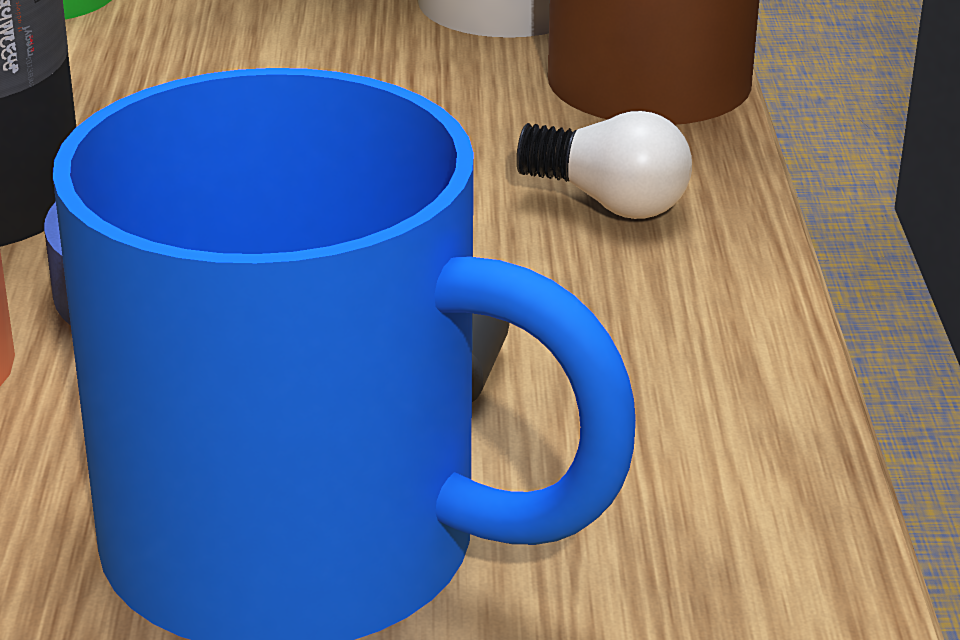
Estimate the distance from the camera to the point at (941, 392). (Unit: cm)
159.7 cm
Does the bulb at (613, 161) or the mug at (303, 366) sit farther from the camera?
the bulb
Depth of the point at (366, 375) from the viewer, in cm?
34.4 cm
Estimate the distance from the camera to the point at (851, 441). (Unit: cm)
42.9 cm
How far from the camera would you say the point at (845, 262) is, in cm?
177.0 cm
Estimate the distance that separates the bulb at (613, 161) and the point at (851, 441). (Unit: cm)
10.5 cm
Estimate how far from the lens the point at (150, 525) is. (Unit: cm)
36.3 cm
